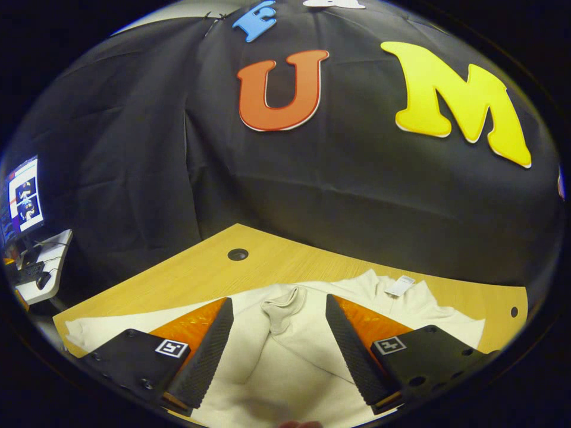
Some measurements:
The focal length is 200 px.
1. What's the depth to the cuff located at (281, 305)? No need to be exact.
around 28 cm
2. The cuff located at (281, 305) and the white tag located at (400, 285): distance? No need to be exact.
around 27 cm
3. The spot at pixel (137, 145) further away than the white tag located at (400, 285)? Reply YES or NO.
YES
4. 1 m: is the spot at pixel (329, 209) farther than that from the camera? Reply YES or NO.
NO
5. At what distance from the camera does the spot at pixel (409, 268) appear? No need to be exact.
around 39 cm
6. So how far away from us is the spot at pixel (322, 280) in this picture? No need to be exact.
around 40 cm
